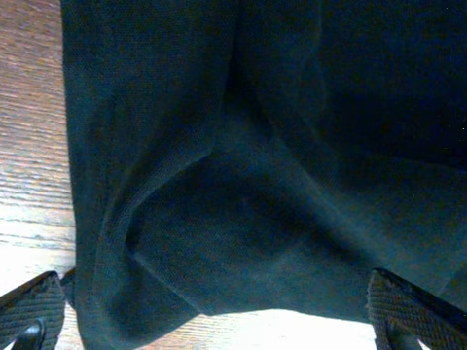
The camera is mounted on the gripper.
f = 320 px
I want to know the distance between the gripper fingertips and the large plain black fabric garment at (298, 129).
A. 7.6 centimeters B. 4.0 centimeters C. 2.1 centimeters D. 14.5 centimeters
A

